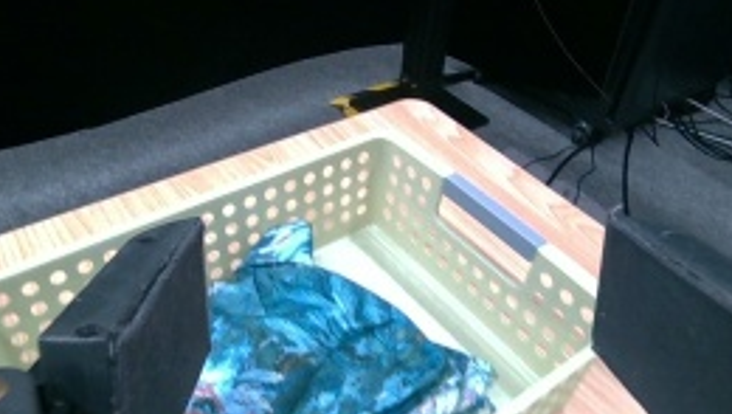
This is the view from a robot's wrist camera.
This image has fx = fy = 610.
closest to cam between the cloth near (342,395) and pixel (150,4)?
cloth near (342,395)
Estimate how far from the lens the basket near (482,299) is. [centimeters] Just the number.
40
Identify whichever of pixel (702,223) and pixel (691,111) lies farther from the camera.
pixel (691,111)
what is distance of pixel (147,46) to the camera
[centimeters] Just the number.
150
How far away from the viewer does pixel (7,257) sit, in centimeters? Just the number.
43
I'd like to know the distance between pixel (691,111) and pixel (167,74). [centimeters] Just the number.
159
From the camera, how far is pixel (516,173), in centimeters? Just the number.
54
